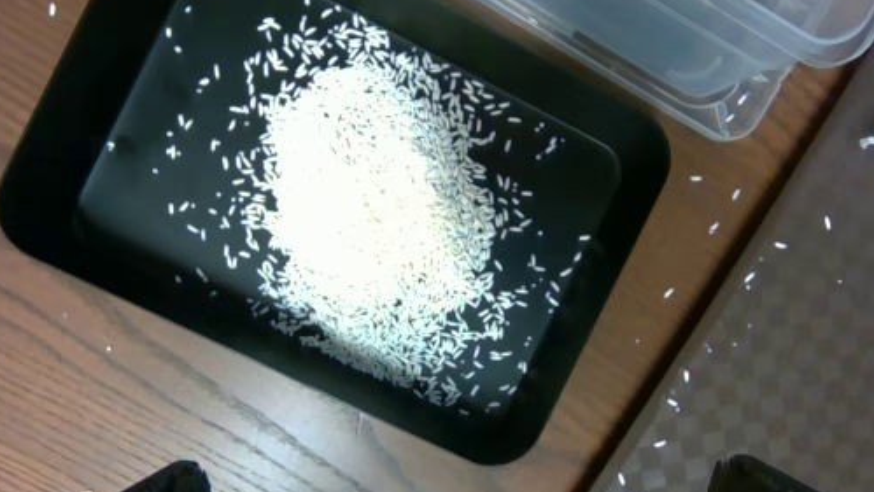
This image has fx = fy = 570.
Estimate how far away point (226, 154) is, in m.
0.292
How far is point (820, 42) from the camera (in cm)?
20.9
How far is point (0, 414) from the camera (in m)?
0.292
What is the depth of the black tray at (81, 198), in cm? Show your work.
Real size ~ 27.6 cm
Opposite edges: (69, 48), (605, 299)
Apparent size = sqrt((605 - 69)**2 + (299 - 48)**2) = 592 px
Distance = focal length * real size / apparent size = 570 * 27.6 / 592 = 26.6 cm
